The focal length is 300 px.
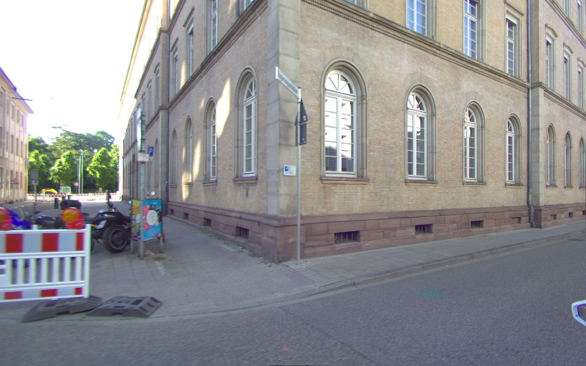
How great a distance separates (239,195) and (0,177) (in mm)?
38838

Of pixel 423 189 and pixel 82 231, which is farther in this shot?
pixel 423 189

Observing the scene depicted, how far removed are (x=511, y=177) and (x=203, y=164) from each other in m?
12.8

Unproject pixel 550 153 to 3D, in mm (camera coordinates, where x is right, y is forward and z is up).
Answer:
(12323, 14522, 1478)

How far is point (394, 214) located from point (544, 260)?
3500 millimetres

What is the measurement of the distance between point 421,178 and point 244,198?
5.27 metres

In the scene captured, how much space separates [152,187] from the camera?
18820mm

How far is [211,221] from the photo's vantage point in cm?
985

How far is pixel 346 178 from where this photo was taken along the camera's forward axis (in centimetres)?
750

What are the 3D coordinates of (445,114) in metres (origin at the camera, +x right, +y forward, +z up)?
(4.94, 9.91, 2.25)

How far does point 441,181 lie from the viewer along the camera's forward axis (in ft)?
31.9

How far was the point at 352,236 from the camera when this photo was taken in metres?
7.73

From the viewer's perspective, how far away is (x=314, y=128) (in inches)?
275

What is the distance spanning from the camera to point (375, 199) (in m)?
8.10

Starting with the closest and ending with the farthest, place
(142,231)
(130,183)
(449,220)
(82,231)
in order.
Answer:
1. (82,231)
2. (142,231)
3. (449,220)
4. (130,183)

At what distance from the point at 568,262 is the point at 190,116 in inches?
498

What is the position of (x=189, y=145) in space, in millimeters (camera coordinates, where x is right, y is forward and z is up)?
(-4769, 13618, 1711)

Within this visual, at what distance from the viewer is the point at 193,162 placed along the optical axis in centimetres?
1203

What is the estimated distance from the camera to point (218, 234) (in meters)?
9.07

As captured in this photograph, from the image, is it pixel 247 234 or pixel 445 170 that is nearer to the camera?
pixel 247 234

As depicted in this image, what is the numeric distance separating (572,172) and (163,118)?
23040 mm

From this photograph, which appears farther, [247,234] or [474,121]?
[474,121]

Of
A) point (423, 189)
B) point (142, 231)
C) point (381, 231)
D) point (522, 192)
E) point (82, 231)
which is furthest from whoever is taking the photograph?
point (522, 192)
